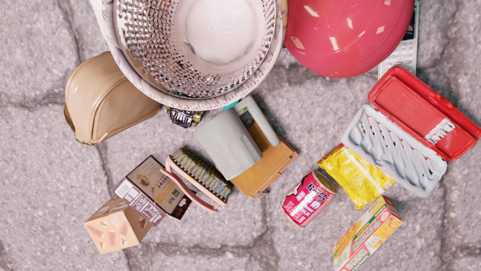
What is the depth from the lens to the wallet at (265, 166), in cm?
65.7
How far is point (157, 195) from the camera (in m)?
0.640
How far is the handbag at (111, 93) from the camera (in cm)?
57.1
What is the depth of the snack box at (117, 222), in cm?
71.3
